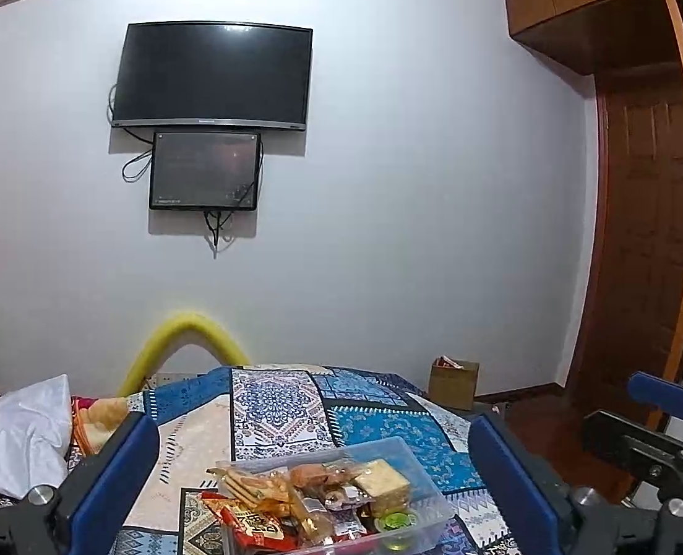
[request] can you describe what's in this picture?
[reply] a robot's grippers reach toward a clear plastic bin of packaged snacks on a patchwork cover, with two dark screens on the pale wall behind and a wooden door to the right.
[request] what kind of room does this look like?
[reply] a bedroom
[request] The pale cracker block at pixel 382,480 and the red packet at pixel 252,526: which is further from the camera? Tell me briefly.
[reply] I think the pale cracker block.
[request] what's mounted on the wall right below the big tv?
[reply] a smaller dark rectangular panel
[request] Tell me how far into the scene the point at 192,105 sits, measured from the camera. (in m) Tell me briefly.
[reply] Looks like 1.20 metres.
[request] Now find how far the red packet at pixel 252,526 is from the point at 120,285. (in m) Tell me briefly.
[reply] Approximately 1.27 metres.
